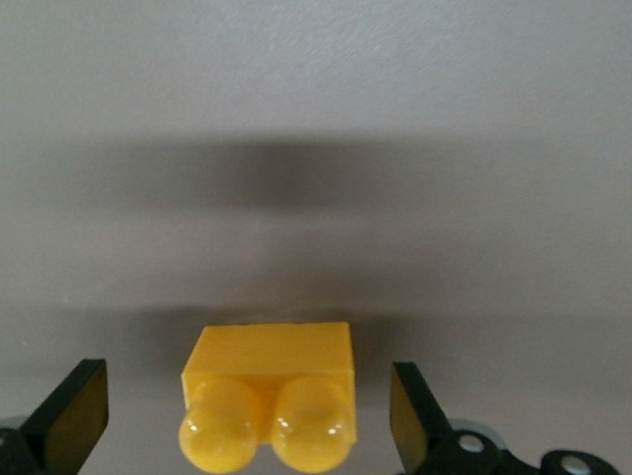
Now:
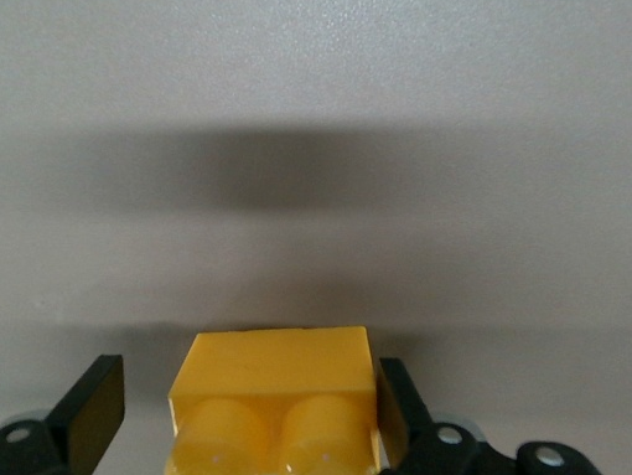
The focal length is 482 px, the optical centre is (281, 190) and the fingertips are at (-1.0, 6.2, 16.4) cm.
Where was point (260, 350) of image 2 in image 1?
[259, 340]
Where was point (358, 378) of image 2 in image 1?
[341, 363]
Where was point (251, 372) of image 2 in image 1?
[250, 357]
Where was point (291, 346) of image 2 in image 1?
[285, 337]
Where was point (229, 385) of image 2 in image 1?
[232, 367]
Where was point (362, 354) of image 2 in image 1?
[344, 343]
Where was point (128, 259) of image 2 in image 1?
[147, 254]
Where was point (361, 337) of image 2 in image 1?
[344, 331]
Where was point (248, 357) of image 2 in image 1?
[248, 346]
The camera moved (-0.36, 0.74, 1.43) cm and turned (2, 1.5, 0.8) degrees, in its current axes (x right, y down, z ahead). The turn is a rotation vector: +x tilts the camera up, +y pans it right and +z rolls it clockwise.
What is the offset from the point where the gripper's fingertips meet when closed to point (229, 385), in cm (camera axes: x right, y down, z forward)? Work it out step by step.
In image 1: (232, 367)
Lens distortion: small
Corrected for the turn = (232, 367) rotated by (-2, -1.5, -0.8) degrees = (221, 388)
Parallax in x = 221 - 229 = -8 px, too small to triangulate
Estimated depth ≈ 14.6 cm
Right of the camera = (x - centre x) * depth / focal length = (229 - 281) * 14.6 / 482 = -1.6 cm
Down from the camera = (y - centre y) * depth / focal length = (385 - 190) * 14.6 / 482 = 5.9 cm
Offset = (right, down, depth) - fingertips = (-1.6, 5.9, 14.6) - (-1.0, 6.2, 16.4) = (-0.6, -0.3, -1.8) cm
Between the fingers? yes
